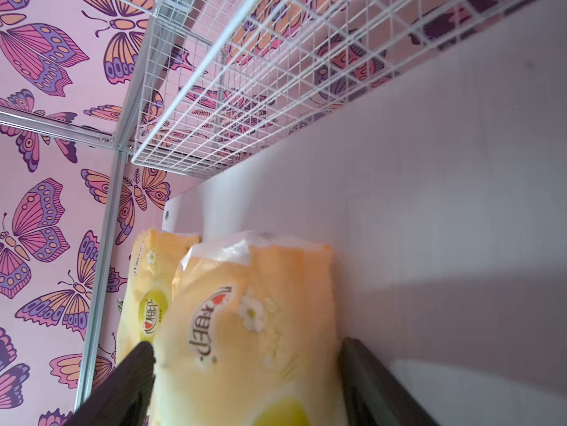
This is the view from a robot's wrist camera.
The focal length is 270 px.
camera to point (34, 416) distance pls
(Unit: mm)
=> 559
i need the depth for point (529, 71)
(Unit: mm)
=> 75
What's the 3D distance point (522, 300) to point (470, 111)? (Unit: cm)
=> 4.8
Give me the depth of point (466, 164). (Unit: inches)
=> 3.3
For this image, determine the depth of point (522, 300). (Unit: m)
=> 0.073
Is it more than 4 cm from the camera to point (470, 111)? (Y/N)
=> Y
